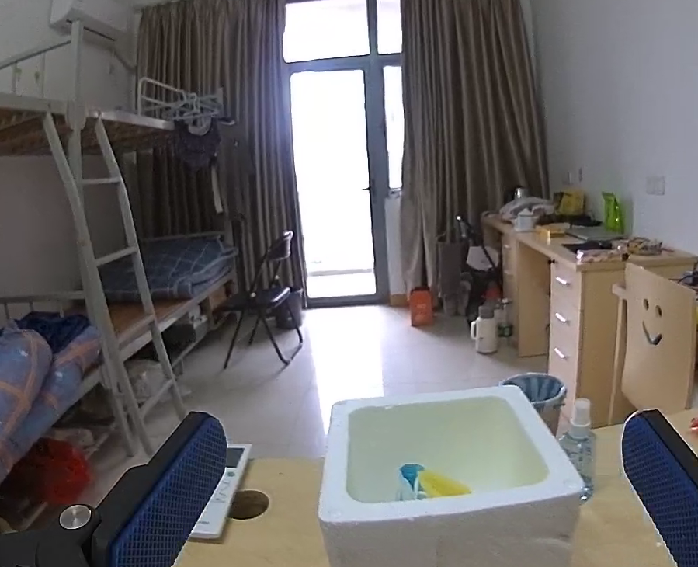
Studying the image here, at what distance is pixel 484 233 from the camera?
11.241ft

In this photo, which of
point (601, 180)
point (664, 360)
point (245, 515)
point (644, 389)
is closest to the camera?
point (245, 515)

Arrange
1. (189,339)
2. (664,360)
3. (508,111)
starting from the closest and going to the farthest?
(664,360) → (189,339) → (508,111)

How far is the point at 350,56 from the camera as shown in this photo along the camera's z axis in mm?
3541

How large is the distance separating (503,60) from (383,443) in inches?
141.50

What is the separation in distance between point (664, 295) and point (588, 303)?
69.2 centimetres

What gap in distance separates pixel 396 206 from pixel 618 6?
89.25 inches

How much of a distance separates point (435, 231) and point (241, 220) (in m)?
1.491

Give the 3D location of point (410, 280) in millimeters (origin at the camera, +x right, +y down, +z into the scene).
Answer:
(475, -20, 3696)

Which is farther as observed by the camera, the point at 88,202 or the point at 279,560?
the point at 88,202

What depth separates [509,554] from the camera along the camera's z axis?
0.274 metres

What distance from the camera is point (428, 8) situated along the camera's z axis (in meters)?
3.232

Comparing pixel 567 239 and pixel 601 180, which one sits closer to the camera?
pixel 567 239

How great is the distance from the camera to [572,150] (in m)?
2.847

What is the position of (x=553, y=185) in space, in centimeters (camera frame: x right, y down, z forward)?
(151.6, -74.2, 330.1)

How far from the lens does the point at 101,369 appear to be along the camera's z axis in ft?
5.750

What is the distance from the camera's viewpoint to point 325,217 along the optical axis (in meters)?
3.851

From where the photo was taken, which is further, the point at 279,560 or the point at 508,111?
the point at 508,111

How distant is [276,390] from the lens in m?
2.478

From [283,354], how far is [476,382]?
4.061ft

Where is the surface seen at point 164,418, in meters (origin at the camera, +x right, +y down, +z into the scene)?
(-0.933, 0.659, 2.190)

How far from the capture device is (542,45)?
308.9 centimetres

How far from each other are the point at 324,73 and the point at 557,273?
2.630 m
